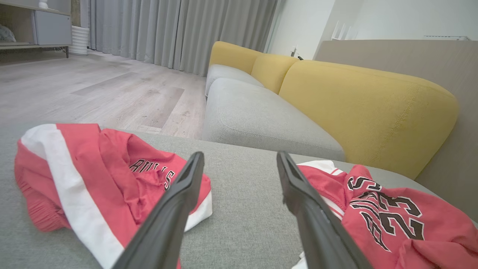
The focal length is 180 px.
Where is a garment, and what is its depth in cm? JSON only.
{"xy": [95, 178], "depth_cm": 17.1}
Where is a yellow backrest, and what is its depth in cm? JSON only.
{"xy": [385, 111], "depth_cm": 66.7}
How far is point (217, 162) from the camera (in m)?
0.33
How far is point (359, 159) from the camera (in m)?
0.73
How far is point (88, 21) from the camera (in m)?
2.74
